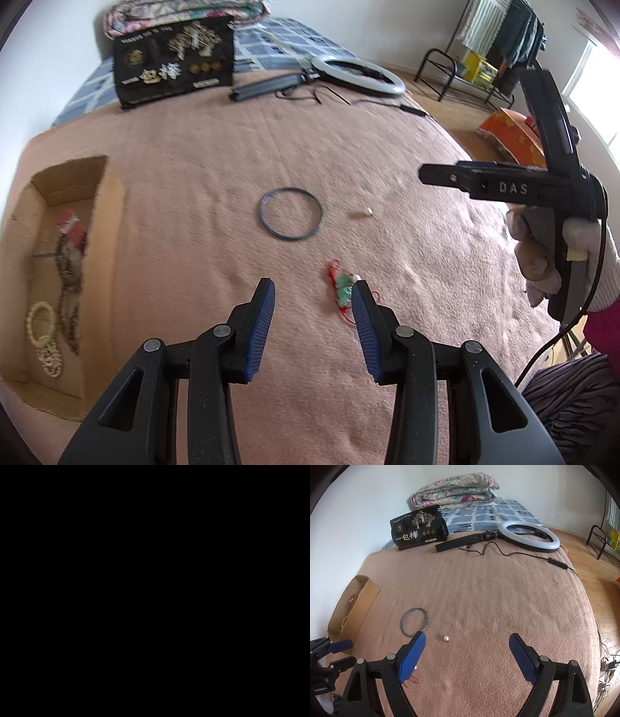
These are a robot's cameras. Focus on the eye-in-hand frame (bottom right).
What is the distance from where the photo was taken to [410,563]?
37.3 cm

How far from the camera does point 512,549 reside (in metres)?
0.33

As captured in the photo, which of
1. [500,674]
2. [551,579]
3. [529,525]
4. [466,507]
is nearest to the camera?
[500,674]

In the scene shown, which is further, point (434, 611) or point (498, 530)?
point (498, 530)

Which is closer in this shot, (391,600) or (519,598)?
(519,598)

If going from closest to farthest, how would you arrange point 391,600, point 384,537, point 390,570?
point 391,600, point 390,570, point 384,537

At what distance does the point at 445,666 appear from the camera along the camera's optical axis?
181mm

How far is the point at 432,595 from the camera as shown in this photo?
0.895 ft

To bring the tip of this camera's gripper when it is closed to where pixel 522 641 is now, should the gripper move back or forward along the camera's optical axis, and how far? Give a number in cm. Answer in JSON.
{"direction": "back", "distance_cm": 3.9}

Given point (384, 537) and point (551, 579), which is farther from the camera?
point (384, 537)

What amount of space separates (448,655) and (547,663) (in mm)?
167

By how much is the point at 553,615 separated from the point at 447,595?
23.5cm

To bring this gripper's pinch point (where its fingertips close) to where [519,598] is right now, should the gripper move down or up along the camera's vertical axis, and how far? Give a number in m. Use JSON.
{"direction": "up", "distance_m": 0.038}

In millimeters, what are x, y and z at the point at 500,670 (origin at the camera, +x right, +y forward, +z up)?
(57, 164, -116)

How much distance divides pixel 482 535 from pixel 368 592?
0.42 meters

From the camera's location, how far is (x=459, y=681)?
0.17m

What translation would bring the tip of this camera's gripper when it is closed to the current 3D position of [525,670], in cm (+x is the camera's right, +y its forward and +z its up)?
(4.4, -5.9, -1.7)

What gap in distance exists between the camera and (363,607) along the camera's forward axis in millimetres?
266

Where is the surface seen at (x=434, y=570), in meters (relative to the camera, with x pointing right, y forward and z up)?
(-0.091, 0.326, 0.084)

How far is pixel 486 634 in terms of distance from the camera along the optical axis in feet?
0.67

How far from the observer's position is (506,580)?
0.876 ft

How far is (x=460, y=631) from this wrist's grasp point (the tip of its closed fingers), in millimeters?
90

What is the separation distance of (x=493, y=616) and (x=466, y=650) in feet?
0.26

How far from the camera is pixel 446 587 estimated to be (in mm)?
280

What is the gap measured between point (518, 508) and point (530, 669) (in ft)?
3.59

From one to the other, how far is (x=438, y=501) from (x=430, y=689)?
3.809 ft

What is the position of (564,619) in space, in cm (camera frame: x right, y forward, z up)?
(21.0, 18.5, -4.2)
